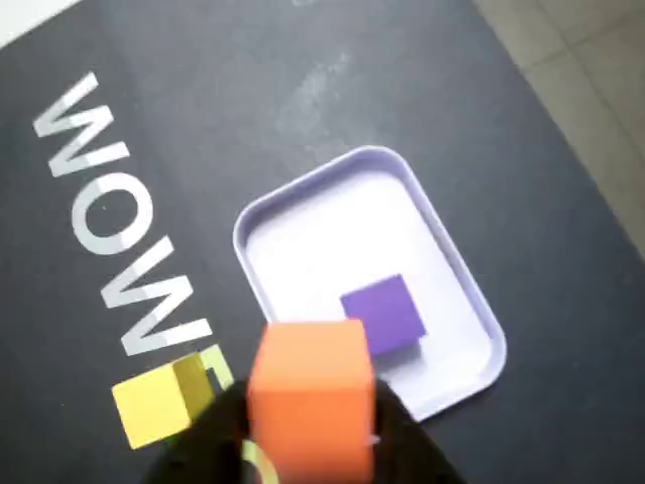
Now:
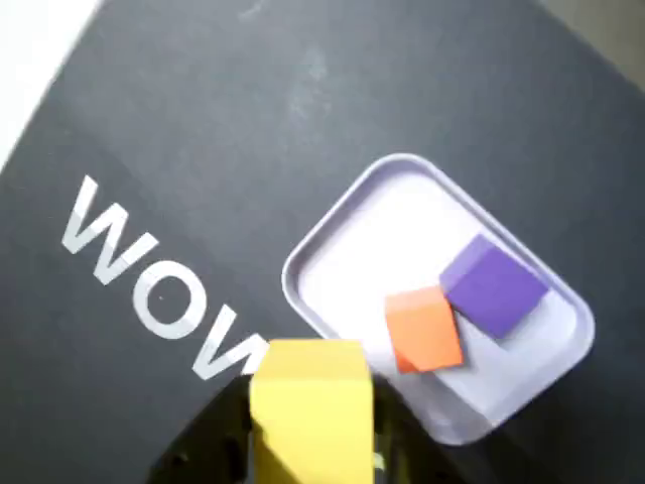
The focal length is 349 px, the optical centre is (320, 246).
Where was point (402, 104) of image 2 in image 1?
[400, 119]
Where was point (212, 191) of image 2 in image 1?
[203, 127]
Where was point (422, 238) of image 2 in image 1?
[379, 237]
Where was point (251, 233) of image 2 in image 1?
[223, 178]
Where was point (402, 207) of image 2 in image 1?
[371, 202]
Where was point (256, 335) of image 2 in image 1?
[184, 277]
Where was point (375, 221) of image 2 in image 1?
[342, 206]
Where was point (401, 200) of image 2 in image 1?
[372, 196]
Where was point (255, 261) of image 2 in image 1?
[215, 205]
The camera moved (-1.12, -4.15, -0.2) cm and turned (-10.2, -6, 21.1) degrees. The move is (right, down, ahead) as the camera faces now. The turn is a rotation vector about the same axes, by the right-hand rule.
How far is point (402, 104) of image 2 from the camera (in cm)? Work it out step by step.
In image 1: (400, 119)
Lens distortion: small
Corrected for the turn = (400, 119) rotated by (10.2, 6, -21.1) degrees = (378, 9)
Disparity in y = 9 − 104 = -95 px
Pixels from centre = 9 − 246 = -237 px
Depth = (focal length × move down − pixels from centre × move ahead) ÷ disparity = (349 × (-4.15) − (-237) × (-0.2)) ÷ (-95) = (-1448.35 − 47.4) ÷ (-95) = -1495.75 ÷ (-95) = 15.7 cm
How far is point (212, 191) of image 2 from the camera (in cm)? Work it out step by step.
In image 1: (203, 127)
Lens distortion: small
Corrected for the turn = (203, 127) rotated by (10.2, 6, -21.1) degrees = (188, 107)
Disparity in y = 107 − 191 = -84 px
Pixels from centre = 107 − 246 = -139 px
Depth = (focal length × move down − pixels from centre × move ahead) ÷ disparity = (349 × (-4.15) − (-139) × (-0.2)) ÷ (-84) = (-1448.35 − 27.8) ÷ (-84) = -1476.15 ÷ (-84) = 17.6 cm
